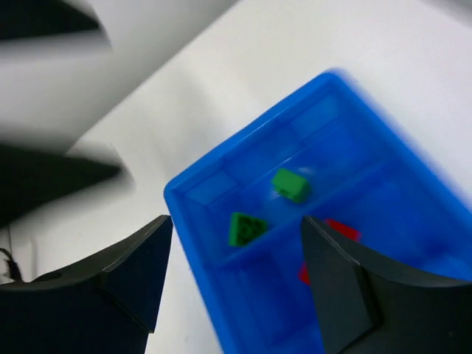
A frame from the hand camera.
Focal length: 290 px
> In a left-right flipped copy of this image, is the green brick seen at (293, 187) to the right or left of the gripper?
left
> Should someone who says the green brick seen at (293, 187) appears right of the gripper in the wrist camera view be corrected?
no
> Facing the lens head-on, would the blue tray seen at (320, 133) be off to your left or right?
left
